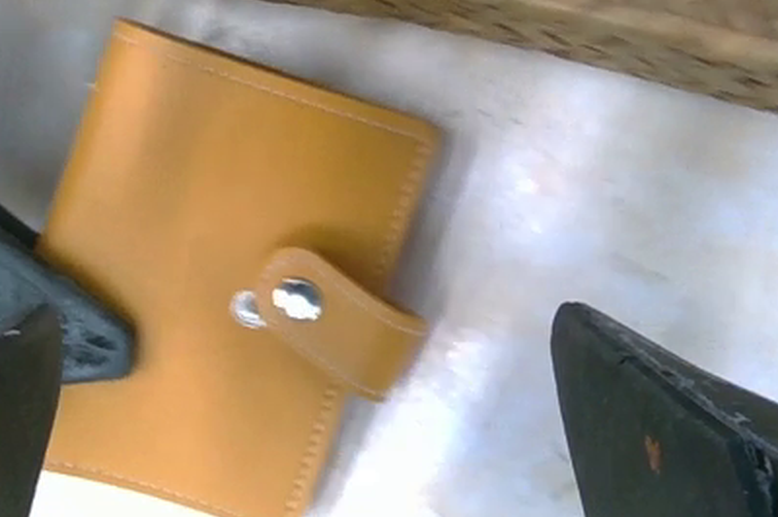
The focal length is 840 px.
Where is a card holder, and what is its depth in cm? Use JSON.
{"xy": [185, 222], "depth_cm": 18.4}
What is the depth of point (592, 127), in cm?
18.2
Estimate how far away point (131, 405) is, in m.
0.19
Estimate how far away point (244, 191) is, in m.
0.18
